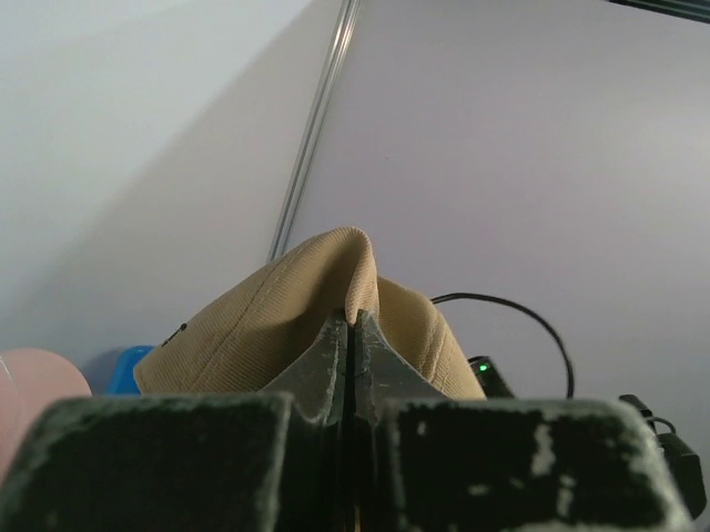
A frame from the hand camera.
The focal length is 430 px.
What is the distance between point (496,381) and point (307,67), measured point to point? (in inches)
29.8 in

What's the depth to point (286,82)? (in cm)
86.5 cm

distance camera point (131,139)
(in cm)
64.6 cm

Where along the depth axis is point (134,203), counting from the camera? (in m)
0.703 m

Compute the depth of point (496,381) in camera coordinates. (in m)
0.400 m

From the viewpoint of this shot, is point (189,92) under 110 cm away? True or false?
true

